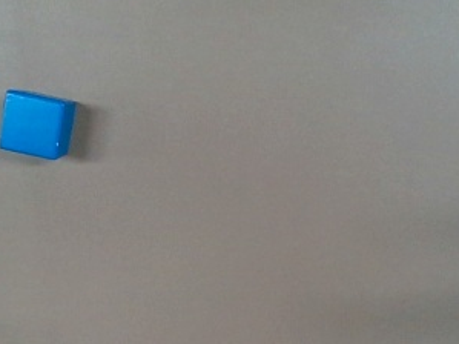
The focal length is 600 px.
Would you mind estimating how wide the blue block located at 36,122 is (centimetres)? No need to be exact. 6 centimetres
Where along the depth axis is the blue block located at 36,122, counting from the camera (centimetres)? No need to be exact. 49 centimetres
